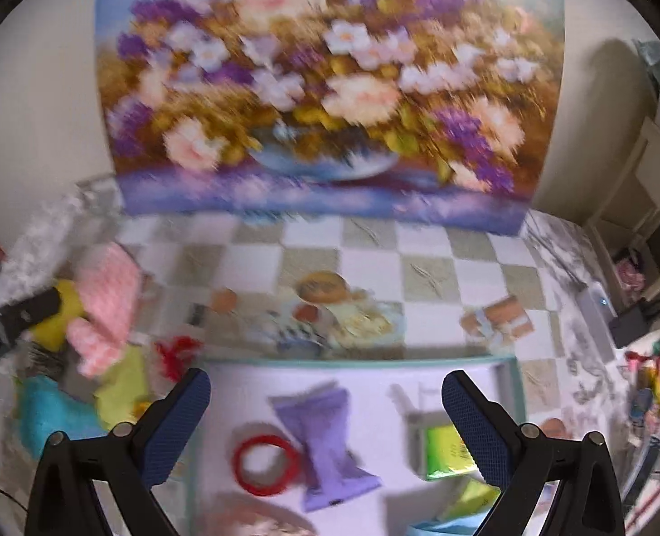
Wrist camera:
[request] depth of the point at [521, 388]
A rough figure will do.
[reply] 0.20 meters, roughly.
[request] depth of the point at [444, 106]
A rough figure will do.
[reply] 0.24 meters, roughly.
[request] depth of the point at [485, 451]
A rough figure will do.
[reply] 0.06 meters, roughly.
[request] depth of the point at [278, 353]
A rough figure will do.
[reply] 0.25 meters, roughly.
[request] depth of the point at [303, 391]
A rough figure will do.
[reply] 0.22 meters, roughly.
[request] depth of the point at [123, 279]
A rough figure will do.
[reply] 0.27 meters, roughly.
